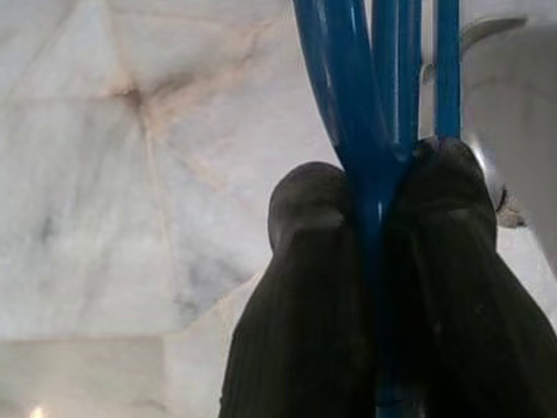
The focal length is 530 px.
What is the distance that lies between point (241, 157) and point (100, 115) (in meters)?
0.182

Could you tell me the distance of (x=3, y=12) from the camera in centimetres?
64.6

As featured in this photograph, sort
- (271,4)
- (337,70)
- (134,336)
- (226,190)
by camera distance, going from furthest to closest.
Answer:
(134,336), (226,190), (271,4), (337,70)

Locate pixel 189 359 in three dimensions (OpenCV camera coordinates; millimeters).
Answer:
(-115, 200, 731)

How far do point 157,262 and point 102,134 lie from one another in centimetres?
17.5

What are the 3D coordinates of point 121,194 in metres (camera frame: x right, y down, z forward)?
(-0.193, -0.018, 0.681)

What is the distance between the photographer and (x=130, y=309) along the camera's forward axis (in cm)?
72.6

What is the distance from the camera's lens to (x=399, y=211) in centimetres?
7.6

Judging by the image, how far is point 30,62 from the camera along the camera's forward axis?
2.153 feet

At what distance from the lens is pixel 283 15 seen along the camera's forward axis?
0.576 m

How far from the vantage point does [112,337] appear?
2.445 ft

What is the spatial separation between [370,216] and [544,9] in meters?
0.562

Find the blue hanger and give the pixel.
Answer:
(362, 51)

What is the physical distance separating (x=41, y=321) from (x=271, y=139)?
1.360ft

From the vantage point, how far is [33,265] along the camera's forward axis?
0.737 meters

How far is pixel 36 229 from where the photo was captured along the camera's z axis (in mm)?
721

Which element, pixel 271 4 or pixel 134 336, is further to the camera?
pixel 134 336

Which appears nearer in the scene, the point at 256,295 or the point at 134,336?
the point at 256,295
